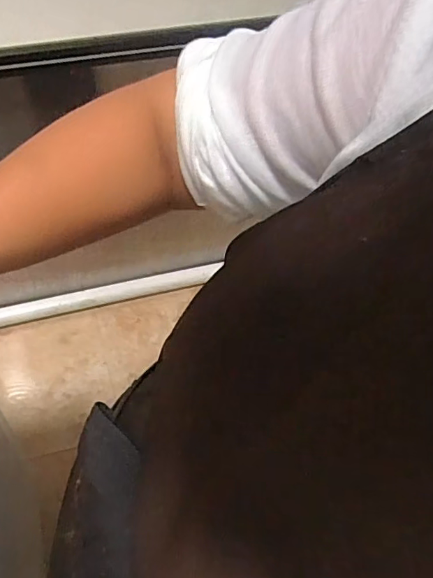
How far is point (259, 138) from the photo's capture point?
0.255 m

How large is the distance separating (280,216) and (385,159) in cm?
6.4

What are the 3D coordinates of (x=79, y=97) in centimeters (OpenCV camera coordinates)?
(-24.6, -33.1, 84.5)

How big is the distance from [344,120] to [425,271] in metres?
0.087

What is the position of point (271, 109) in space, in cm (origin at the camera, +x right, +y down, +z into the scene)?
(2.2, -8.4, 24.5)

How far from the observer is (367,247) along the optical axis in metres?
0.183

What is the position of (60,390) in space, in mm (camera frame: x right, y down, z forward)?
(-409, 261, 1219)

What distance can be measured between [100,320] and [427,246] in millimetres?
1252

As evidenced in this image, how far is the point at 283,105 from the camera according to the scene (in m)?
0.241

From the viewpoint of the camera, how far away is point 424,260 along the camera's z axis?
170 mm

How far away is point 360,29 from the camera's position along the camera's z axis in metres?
0.214

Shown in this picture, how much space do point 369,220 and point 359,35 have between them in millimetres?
81

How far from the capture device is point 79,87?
32.19 inches

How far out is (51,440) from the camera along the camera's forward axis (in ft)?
3.770

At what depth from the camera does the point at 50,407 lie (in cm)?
119.1

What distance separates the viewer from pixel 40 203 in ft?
0.908

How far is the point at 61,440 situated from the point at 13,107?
2.502 ft
